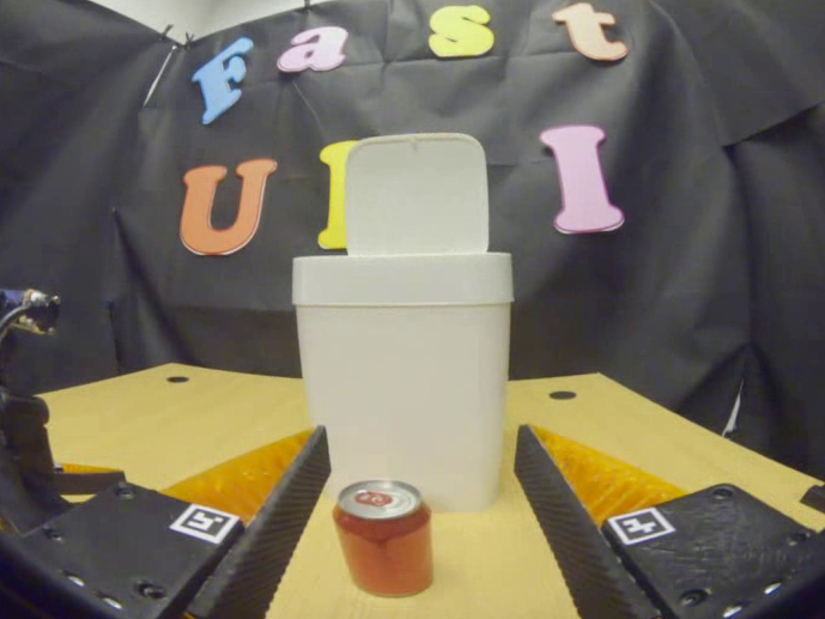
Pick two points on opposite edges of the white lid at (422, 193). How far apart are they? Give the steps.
Physical span ~ 19.4 cm
Opposite edges: (347, 196), (487, 192)
Apparent span = sqrt((487 - 347)**2 + (196 - 192)**2) = 140 px
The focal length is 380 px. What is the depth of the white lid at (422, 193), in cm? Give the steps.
Depth = focal length * physical span / apparent span = 380 * 19.4 / 140 = 52.7 cm
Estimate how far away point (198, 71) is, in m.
1.040
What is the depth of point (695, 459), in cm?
35.6
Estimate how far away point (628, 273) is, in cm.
81.9
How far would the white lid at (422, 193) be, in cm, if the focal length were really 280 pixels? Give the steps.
Depth = focal length * physical span / apparent span = 280 * 19.4 / 140 = 38.8 cm
